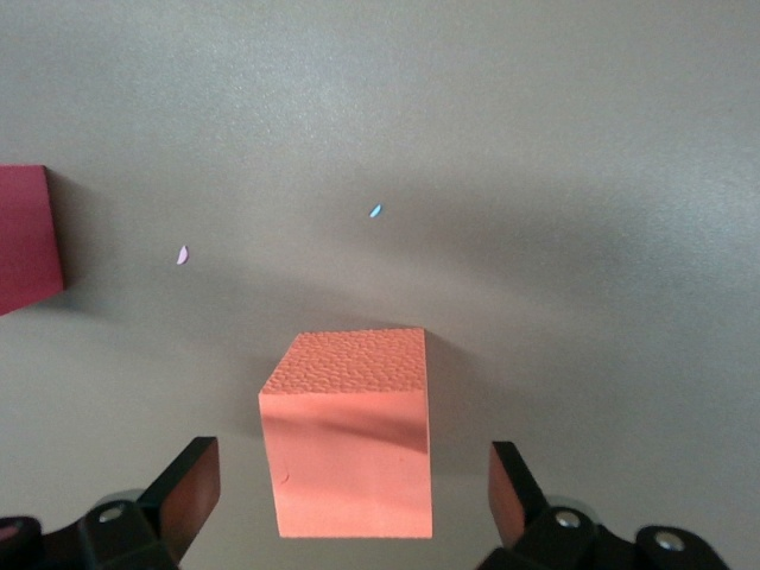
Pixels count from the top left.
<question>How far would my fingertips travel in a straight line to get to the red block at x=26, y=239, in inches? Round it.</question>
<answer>~7in.</answer>
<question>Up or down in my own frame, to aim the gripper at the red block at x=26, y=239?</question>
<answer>Up.</answer>
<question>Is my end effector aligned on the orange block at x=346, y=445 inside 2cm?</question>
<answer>Yes.</answer>
